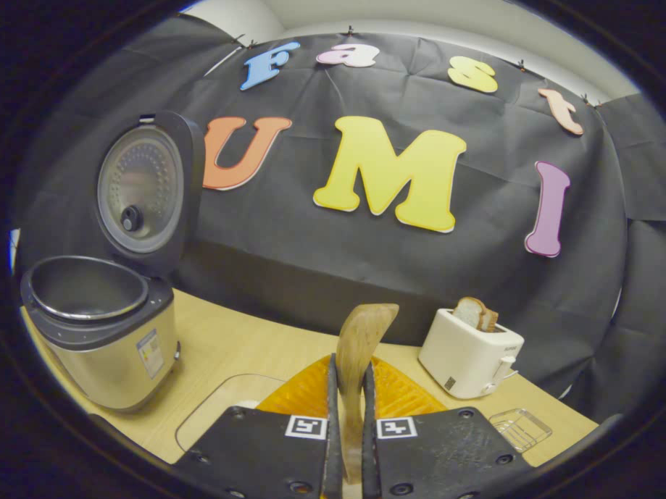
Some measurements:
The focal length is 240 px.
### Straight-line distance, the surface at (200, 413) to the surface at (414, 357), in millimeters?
~488 millimeters

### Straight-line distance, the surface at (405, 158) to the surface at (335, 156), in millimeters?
~185 millimeters

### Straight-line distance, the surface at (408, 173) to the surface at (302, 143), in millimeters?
~314 millimeters

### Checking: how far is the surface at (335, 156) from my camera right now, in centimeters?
The surface at (335, 156) sits about 60.2 centimeters away.

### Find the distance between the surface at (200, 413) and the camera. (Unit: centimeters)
Its depth is about 19.2 centimeters.

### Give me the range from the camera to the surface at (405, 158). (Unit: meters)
The depth is 0.560 meters.

